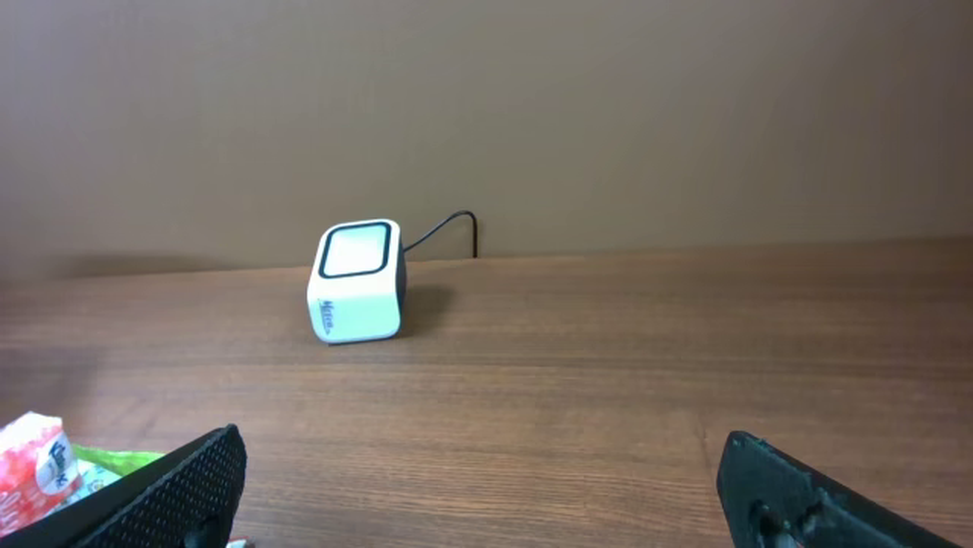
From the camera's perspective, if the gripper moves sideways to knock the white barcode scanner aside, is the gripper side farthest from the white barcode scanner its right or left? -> right
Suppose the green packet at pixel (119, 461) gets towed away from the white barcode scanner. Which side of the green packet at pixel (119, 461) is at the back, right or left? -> right
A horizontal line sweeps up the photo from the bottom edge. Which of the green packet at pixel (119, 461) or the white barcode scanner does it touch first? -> the green packet
